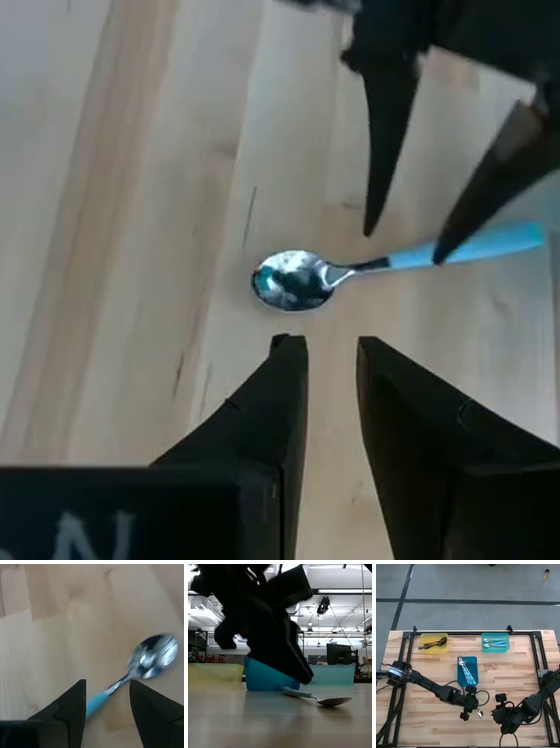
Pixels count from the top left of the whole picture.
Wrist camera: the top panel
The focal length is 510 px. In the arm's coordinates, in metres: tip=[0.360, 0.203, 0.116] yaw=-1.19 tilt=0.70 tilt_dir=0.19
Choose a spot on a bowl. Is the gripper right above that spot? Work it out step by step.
Bowl: pixel (296, 280)
Spot straight below the gripper: (275, 407)
Error right in the picture ~ 0.007 m
Error up in the picture ~ 0.054 m
Picture right, in the arm's axes = (cos(yaw), sin(yaw)) = (cos(-1.19), sin(-1.19)) = (0.372, -0.928)
Picture up, in the arm's axes = (-sin(yaw), cos(yaw)) = (0.928, 0.372)
Move = error right * picture right + error up * picture up = 0.007 * (0.372, -0.928) + 0.054 * (0.928, 0.372) = (0.053, 0.014) m
Goal = tip + move = (0.360, 0.203) + (0.053, 0.014) = (0.413, 0.217) m
Distance to move = sqrt(0.053**2 + 0.014**2) = 0.055 m
Lined up (within 0.02 m)? 0.055 >= 0.02, so no
